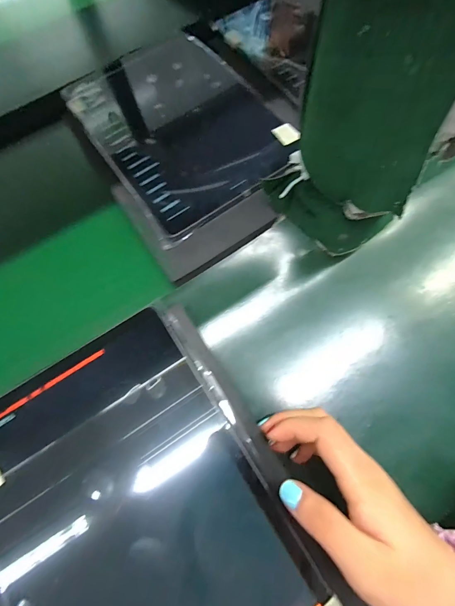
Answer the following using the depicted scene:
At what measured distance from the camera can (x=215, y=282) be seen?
27.4 cm

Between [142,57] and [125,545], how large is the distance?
476mm

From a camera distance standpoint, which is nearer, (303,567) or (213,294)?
(303,567)

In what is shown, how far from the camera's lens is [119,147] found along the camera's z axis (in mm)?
304

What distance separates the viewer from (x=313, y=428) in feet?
0.61

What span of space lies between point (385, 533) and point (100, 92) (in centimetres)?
46.4

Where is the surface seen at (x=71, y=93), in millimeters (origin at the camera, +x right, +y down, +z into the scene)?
(-176, -237, 334)

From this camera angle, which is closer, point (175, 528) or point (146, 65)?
point (175, 528)

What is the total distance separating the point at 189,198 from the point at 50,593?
11.91 inches

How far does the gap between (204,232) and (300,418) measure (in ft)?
0.57

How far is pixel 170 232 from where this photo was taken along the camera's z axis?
265 millimetres

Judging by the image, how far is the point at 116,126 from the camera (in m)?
0.32

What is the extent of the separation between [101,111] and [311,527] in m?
0.41

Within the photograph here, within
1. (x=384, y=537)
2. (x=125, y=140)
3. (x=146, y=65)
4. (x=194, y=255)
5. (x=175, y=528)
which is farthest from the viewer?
(x=146, y=65)

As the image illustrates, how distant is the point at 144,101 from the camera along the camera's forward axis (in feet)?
1.07

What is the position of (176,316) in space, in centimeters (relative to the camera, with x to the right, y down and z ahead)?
(-4.1, 1.1, 23.8)

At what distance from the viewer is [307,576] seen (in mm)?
178

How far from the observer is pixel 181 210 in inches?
10.82

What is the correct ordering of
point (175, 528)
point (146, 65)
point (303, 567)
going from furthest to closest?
point (146, 65) → point (175, 528) → point (303, 567)

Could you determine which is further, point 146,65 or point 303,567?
point 146,65

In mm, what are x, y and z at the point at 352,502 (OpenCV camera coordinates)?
(70, 111, 165)

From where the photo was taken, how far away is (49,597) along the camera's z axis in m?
0.18

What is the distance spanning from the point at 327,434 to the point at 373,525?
0.157ft
